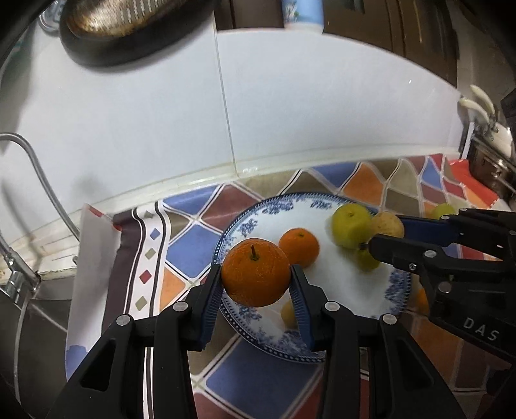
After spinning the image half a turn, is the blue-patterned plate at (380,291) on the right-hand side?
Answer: no
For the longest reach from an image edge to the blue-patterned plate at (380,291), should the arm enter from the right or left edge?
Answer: left
